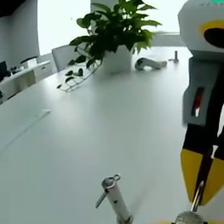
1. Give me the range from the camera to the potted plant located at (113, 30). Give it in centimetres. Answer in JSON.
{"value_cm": 75.3}
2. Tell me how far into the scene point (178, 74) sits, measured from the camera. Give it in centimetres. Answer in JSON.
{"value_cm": 66.7}
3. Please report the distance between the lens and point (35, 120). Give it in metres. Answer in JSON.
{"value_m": 0.516}
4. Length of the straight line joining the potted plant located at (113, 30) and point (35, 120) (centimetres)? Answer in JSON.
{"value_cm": 49.1}
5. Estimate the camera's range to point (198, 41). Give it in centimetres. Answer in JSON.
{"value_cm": 11.0}
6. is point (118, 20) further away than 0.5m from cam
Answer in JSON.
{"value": true}
